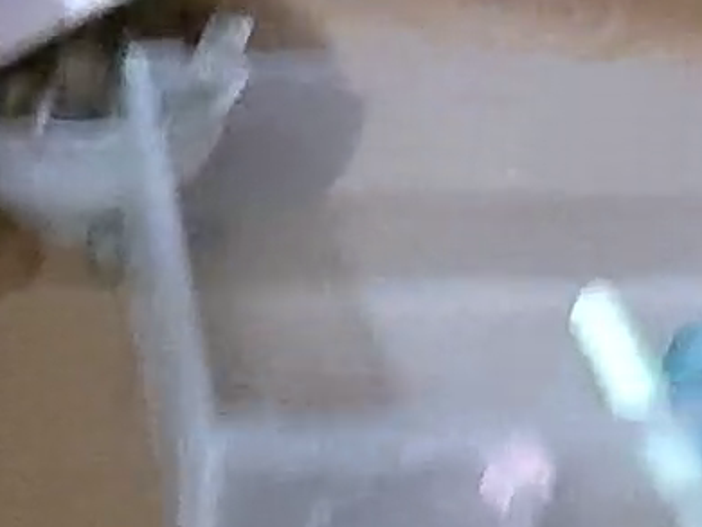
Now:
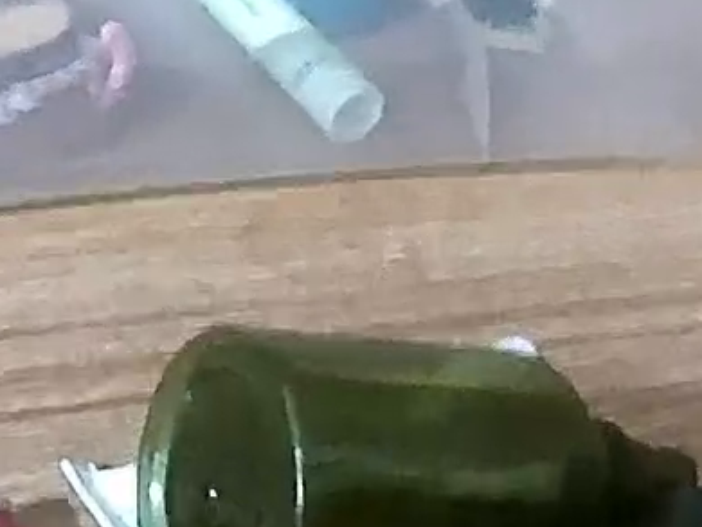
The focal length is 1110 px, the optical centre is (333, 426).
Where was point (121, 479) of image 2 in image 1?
out of view
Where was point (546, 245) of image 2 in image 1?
out of view
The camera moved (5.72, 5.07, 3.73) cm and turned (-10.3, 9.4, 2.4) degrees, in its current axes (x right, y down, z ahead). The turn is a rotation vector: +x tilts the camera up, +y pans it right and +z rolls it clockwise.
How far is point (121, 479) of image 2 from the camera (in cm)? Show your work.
Same point in image 1: out of view, so can't triangulate
Estimated depth ≈ 16.9 cm
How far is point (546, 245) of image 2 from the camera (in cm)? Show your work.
Same point in image 1: out of view, so can't triangulate
Estimated depth ≈ 24.1 cm
